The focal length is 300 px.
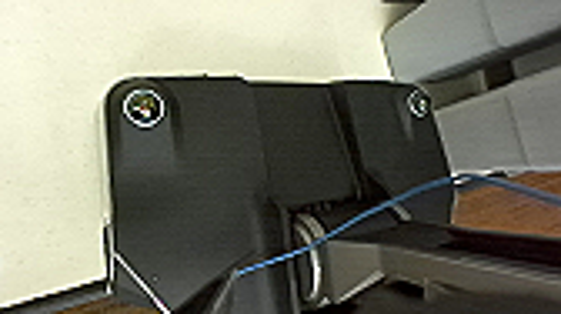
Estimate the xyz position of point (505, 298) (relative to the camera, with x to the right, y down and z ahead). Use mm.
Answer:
(146, 93, 196)

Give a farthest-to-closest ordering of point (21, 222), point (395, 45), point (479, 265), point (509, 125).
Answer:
point (395, 45) → point (509, 125) → point (21, 222) → point (479, 265)

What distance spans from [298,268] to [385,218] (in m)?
0.145

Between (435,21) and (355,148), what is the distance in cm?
58.7

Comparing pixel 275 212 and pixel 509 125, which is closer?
pixel 275 212

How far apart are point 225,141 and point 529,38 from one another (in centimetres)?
75.4

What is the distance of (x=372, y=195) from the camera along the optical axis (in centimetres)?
55.5

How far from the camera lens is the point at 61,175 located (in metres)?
0.617

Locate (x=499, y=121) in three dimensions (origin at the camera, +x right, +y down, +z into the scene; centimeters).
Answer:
(53.3, -8.4, 73.7)

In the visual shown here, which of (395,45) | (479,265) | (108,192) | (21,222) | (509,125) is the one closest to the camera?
(479,265)

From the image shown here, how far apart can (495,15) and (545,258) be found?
712mm

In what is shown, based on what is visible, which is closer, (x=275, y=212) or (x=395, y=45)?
(x=275, y=212)

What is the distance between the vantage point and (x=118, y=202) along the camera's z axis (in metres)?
0.399

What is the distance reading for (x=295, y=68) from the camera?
88.4 centimetres

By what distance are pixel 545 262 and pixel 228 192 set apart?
1.165 ft

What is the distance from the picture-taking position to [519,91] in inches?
27.64

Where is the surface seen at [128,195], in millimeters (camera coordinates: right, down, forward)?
(-203, 52, 406)

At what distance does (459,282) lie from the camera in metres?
0.237

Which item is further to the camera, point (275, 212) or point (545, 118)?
point (545, 118)

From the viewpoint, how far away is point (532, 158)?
69.1 centimetres

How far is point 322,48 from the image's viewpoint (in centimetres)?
93.0

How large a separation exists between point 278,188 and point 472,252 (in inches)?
11.55

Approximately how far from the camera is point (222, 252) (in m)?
0.425
